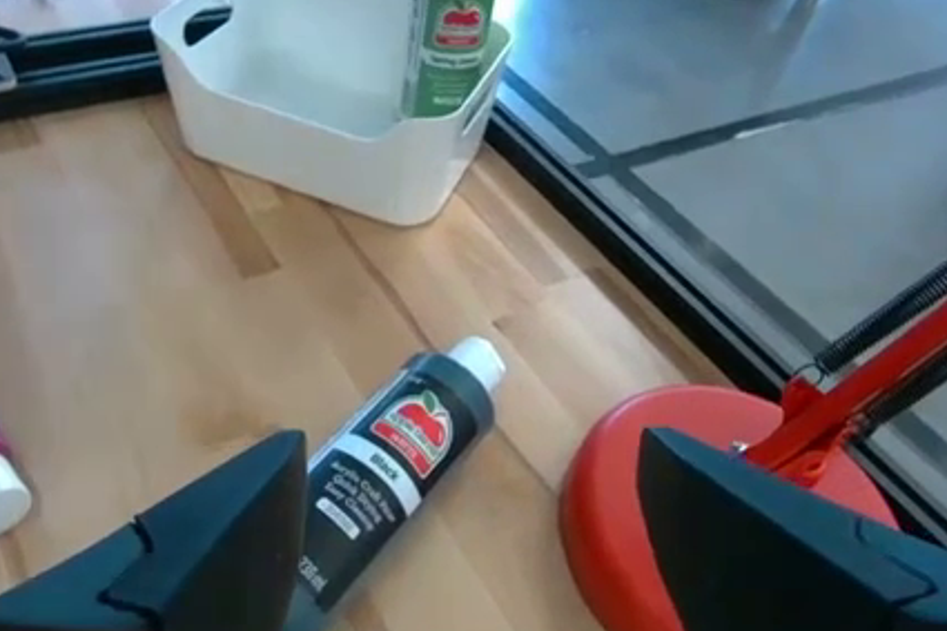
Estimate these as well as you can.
[request] If a background remover erased everything farther away than the nearer of the green bottle at (453, 27) and the dark bottle at (388, 476), would the green bottle at (453, 27) survive?
[reply] no
[request] Moving straight at a fixed speed, which of the green bottle at (453, 27) or the dark bottle at (388, 476) would take the camera more seconds to touch?
[reply] the green bottle
